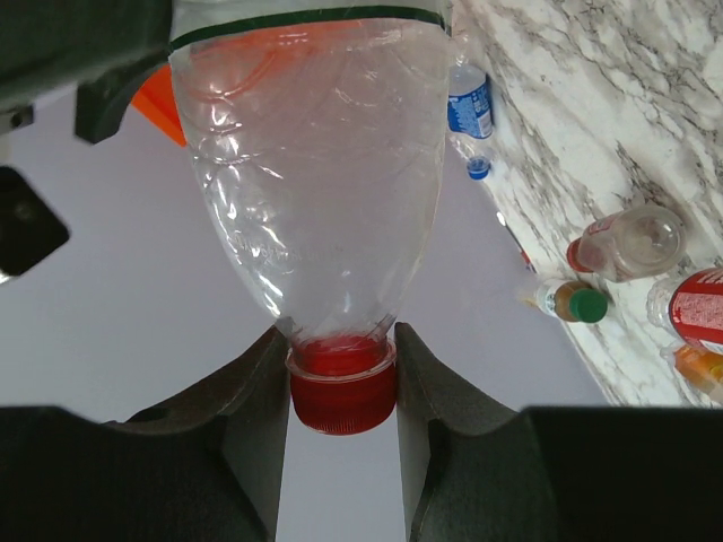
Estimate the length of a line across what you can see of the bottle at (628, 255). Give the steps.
Physical size ~ 5.4 cm
Edges: (617, 214), (635, 278)
Size in pixels = sqrt((635 - 617)**2 + (278 - 214)**2) = 66 px
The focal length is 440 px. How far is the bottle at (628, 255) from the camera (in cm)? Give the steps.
Distance = focal length * physical size / size in pixels = 440 * 5.4 / 66 = 36.0 cm
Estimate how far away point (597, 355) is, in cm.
64.0
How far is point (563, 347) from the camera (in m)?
0.713
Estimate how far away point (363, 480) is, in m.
0.706
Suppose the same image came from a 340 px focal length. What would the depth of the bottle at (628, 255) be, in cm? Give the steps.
Distance = focal length * physical size / size in pixels = 340 * 5.4 / 66 = 27.8 cm
